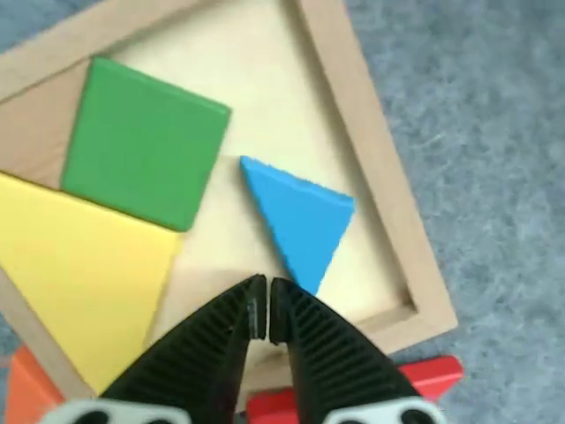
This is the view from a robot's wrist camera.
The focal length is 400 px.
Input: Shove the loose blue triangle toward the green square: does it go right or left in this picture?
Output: Left
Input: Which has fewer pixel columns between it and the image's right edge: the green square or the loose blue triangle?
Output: The loose blue triangle
